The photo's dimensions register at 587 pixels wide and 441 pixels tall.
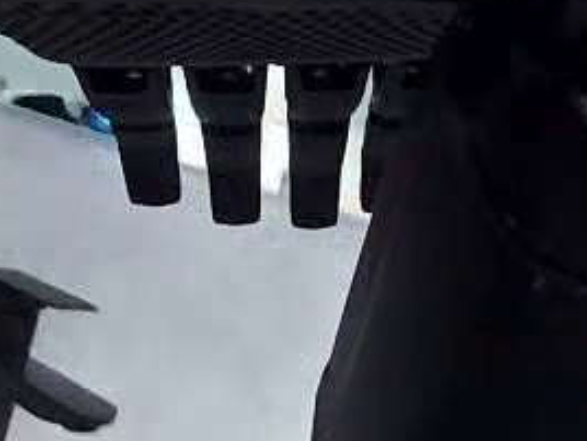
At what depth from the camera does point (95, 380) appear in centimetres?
58.4

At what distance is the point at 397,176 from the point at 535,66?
0.050 feet

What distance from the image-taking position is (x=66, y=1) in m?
0.063

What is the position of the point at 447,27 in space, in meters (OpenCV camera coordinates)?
(0.014, -0.017, 0.060)

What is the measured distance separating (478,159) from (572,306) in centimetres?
1.3

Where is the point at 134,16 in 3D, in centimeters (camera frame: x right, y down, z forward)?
(-1.5, -2.0, 6.7)

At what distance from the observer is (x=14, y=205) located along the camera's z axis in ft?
1.806

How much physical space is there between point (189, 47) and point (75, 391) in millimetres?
441

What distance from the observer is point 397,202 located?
0.057 meters

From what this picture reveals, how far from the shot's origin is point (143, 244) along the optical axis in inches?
23.19

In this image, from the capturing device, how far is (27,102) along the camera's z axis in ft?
1.766

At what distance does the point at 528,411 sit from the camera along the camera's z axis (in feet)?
0.160

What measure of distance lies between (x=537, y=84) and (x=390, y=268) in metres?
0.019

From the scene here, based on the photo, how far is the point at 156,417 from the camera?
606 millimetres

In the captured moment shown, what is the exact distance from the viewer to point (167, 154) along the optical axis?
0.587ft

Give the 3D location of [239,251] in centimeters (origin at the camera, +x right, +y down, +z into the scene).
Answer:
(-4.9, 2.9, 62.1)
